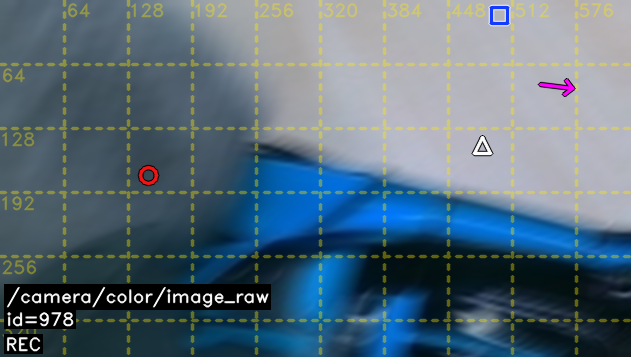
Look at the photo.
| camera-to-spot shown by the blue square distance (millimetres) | 176 |
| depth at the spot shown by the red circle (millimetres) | 118 |
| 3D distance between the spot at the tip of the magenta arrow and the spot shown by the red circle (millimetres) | 95 |
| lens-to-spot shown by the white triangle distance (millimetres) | 152 |
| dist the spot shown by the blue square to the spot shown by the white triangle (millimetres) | 42 |
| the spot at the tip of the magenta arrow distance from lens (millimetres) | 159 |
